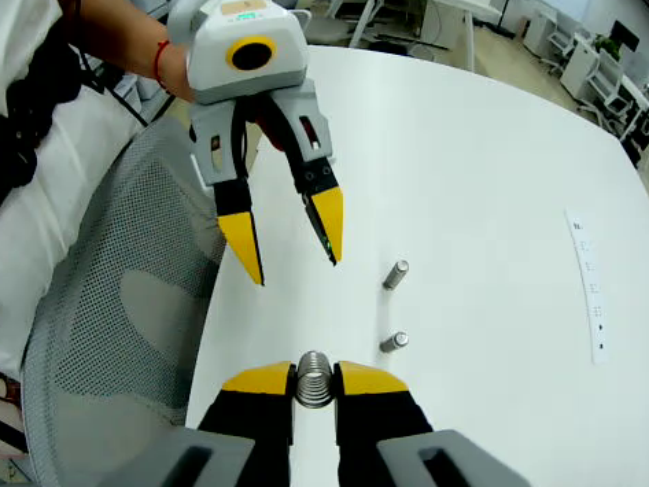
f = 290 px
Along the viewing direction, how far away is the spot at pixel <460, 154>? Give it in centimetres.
45.3 centimetres.

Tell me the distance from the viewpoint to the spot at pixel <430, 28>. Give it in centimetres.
199.3 centimetres.

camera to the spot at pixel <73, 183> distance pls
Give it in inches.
6.3 inches.

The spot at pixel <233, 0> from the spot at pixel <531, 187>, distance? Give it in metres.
0.541 metres.

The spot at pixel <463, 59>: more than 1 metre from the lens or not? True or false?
True.

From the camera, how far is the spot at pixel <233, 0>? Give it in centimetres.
11.6 centimetres.

